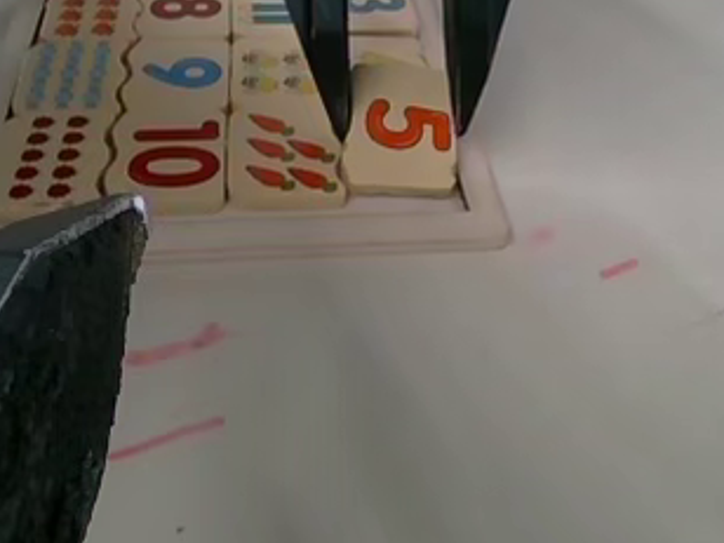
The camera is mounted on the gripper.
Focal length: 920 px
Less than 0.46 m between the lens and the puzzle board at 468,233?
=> yes
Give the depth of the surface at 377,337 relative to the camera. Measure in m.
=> 0.196 m
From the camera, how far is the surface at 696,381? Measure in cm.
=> 19.3 cm
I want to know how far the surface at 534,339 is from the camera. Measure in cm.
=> 19.9 cm
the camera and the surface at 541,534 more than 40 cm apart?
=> no
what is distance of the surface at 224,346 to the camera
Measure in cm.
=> 19.2 cm
